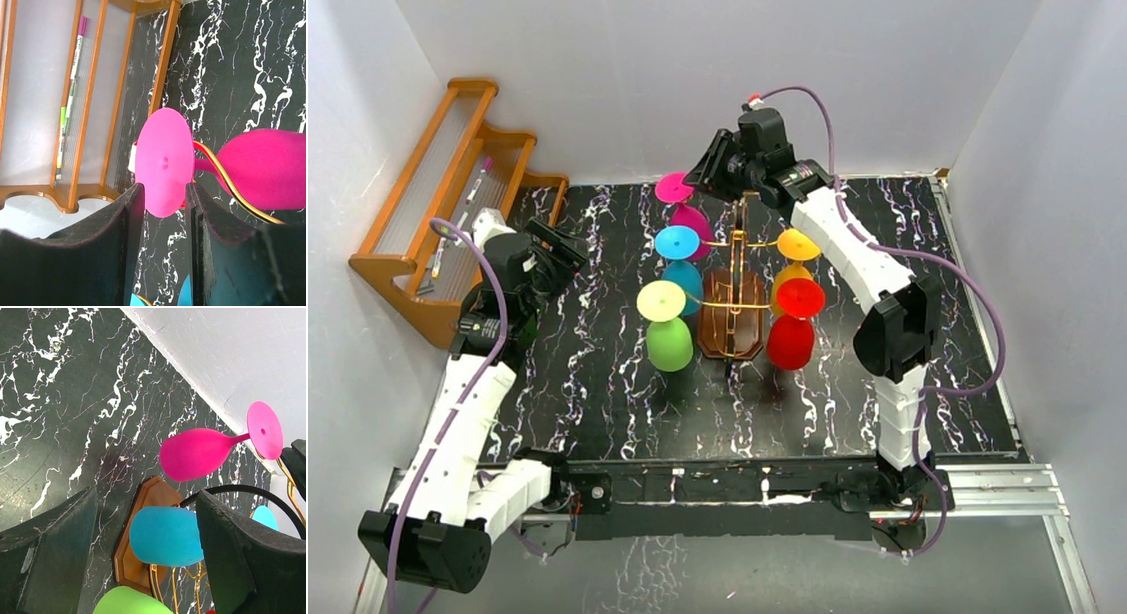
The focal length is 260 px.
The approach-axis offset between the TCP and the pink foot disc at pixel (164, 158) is 2.8 cm.
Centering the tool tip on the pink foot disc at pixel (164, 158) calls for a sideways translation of 0.1 cm to the left.
